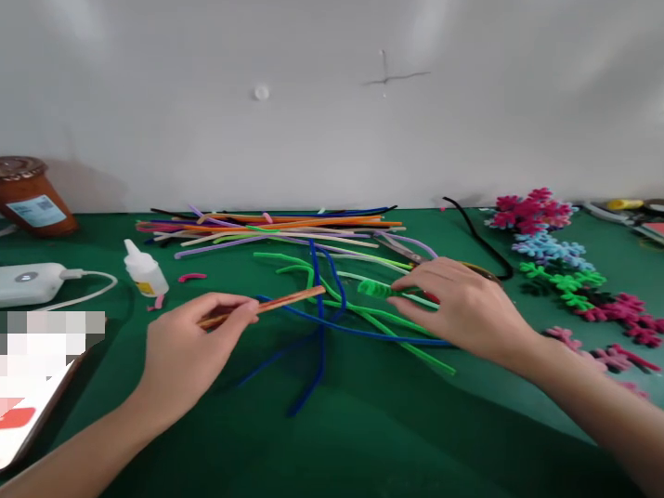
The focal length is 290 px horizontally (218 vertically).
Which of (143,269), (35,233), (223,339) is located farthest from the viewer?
(35,233)

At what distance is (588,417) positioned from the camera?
0.624ft

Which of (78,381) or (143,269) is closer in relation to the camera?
(78,381)

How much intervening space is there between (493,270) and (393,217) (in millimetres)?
211

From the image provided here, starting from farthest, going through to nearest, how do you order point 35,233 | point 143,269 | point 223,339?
1. point 35,233
2. point 143,269
3. point 223,339

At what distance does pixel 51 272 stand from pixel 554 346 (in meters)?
0.512

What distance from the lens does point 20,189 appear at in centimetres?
36.7

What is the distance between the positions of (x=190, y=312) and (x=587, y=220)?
752 millimetres

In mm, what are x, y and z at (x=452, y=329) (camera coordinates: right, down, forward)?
(94, 84, 220)

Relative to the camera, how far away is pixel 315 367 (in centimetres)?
25.3

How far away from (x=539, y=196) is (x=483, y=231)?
0.106 meters

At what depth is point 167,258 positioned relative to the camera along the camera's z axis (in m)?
0.396

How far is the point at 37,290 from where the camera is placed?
300mm

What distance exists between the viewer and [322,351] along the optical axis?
26.7cm

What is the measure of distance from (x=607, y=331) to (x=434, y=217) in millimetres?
324

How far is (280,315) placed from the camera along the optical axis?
300mm

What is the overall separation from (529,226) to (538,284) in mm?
153

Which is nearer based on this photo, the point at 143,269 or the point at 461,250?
the point at 143,269

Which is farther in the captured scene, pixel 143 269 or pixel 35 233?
pixel 35 233

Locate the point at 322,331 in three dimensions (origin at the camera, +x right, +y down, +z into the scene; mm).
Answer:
(-10, 115, 292)

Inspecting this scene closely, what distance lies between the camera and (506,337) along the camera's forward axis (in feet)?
0.673

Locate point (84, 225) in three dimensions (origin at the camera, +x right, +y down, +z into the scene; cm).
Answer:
(-39.8, -4.9, 45.7)

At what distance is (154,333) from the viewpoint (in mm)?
204
